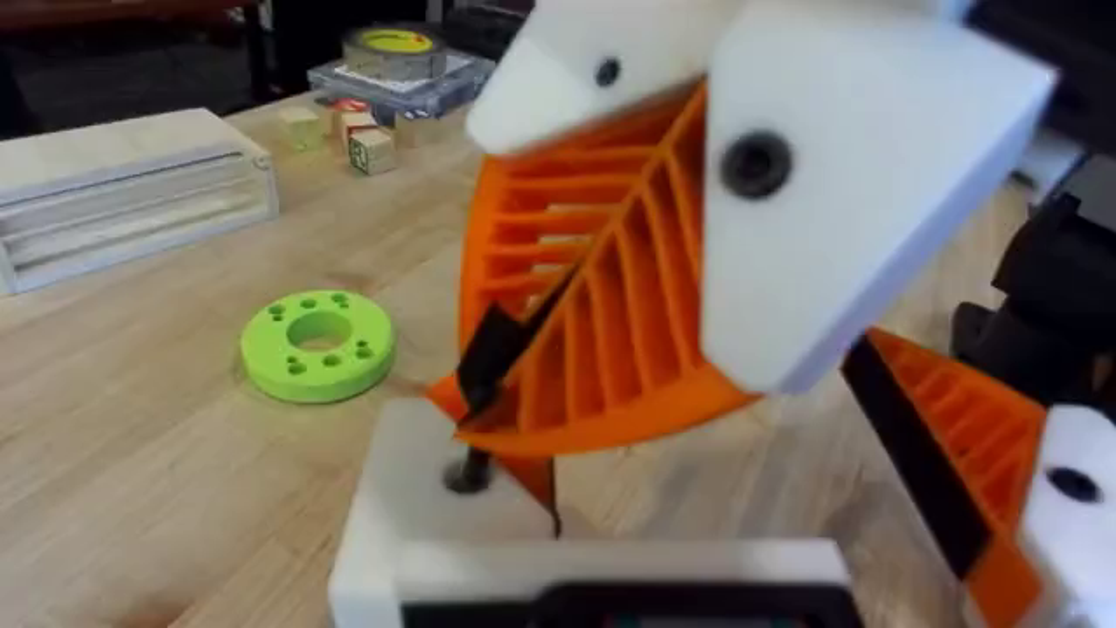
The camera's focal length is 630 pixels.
Prompt: Is the green disc's width under 10 centimetres? True or false?
Response: True.

Prompt: how far is it the tape roll @ (393,53) to the green disc @ (319,337)
Report lengths in cm.
Response: 40.5

Prompt: Depth comparison between the green disc and the tape roll @ (393,53): which is farther?
Response: tape roll

